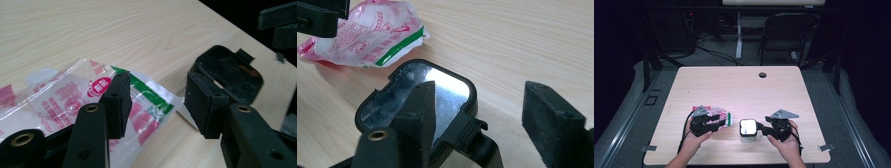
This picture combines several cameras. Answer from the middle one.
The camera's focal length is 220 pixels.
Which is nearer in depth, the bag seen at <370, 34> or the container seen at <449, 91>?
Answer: That would be the container.
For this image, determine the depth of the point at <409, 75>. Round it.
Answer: Depth: 7 inches.
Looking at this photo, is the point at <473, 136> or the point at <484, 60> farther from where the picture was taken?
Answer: It would be the point at <484, 60>.
